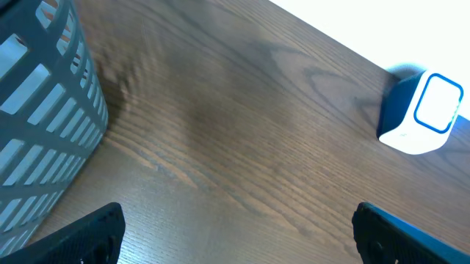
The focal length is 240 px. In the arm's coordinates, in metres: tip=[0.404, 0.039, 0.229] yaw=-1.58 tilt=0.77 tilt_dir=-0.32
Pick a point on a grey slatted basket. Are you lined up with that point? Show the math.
Grey slatted basket: pixel (53, 105)
Going straight down, the gripper lands at: (184, 202)
Gap right in the picture ≈ -0.116 m
Gap up in the picture ≈ 0.075 m
Picture right, in the arm's axes = (cos(yaw), sin(yaw)) = (cos(-1.58), sin(-1.58)) = (-0.009, -1.000)
Picture up, in the arm's axes = (-sin(yaw), cos(yaw)) = (1.000, -0.009)
Move = gap right · picture right + gap up · picture up = -0.116 · (-0.009, -1.000) + 0.075 · (1.000, -0.009) = (0.076, 0.115) m
Goal = tip + move = (0.404, 0.039) + (0.076, 0.115) = (0.480, 0.154) m
Length of the move = √(0.076² + 0.115²) = 0.138 m
Lined up (within 0.02 m)? 0.138 ≥ 0.02, so no
